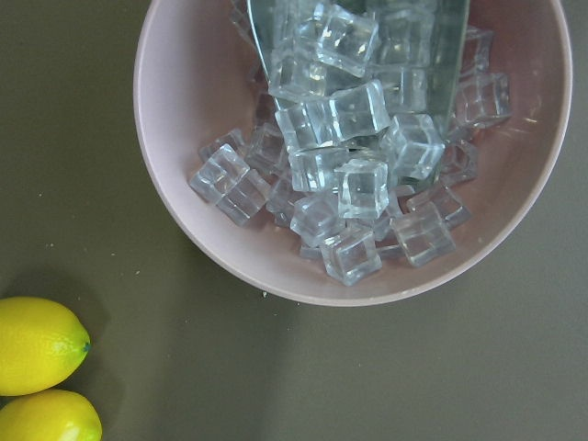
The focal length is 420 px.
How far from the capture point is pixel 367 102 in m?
0.193

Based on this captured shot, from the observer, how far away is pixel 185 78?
0.779 ft

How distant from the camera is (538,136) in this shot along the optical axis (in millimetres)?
197

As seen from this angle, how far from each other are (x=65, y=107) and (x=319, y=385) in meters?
0.281

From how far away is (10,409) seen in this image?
0.302 m

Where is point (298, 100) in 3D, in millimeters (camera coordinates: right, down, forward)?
(1, -58, 209)

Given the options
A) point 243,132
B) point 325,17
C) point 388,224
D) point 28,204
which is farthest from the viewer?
point 28,204

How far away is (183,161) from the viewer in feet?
0.786

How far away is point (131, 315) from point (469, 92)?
11.05 inches

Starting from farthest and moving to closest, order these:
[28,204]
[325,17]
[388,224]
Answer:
[28,204] > [388,224] > [325,17]

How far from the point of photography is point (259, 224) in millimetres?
262

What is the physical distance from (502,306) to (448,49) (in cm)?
18.1

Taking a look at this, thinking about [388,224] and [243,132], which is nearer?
[388,224]

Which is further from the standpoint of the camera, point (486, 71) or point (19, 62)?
point (19, 62)

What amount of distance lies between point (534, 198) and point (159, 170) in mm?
177

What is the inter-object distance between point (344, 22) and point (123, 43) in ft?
0.625

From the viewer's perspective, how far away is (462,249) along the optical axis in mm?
207

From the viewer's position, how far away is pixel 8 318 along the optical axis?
0.291 m

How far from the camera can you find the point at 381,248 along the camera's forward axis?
8.99 inches

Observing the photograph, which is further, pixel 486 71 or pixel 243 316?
pixel 243 316

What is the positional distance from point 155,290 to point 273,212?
128mm

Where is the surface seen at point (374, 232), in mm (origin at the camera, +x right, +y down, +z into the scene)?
(42, 7, 226)

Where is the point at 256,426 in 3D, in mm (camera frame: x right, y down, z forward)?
(-29, 157, 321)
